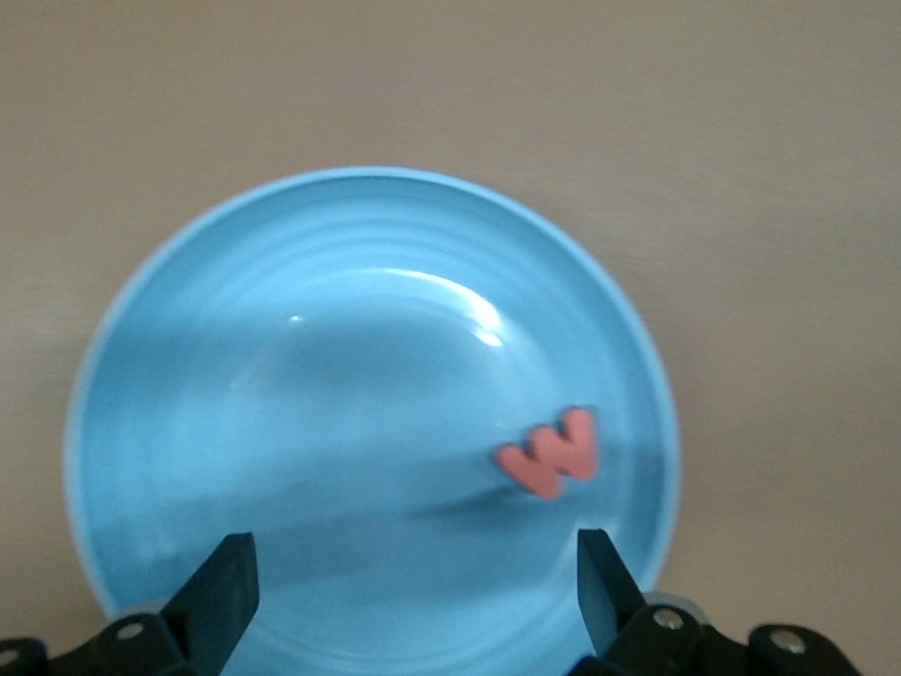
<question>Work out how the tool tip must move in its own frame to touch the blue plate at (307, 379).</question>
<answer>Estimate: 4.0 centimetres left, 4.3 centimetres up and 3.2 centimetres forward.</answer>
